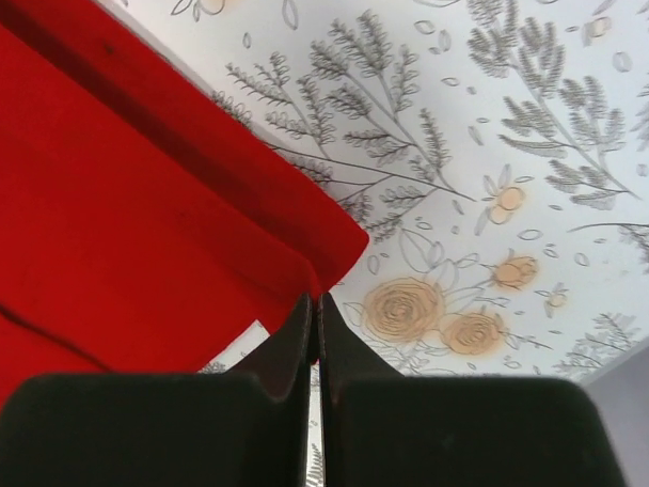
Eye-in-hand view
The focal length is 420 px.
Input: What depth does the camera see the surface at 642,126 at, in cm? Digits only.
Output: 16.6
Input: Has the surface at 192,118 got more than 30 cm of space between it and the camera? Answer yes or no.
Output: no
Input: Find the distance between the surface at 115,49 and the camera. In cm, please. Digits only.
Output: 14.5
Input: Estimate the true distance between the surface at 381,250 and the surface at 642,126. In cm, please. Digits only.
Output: 11.4
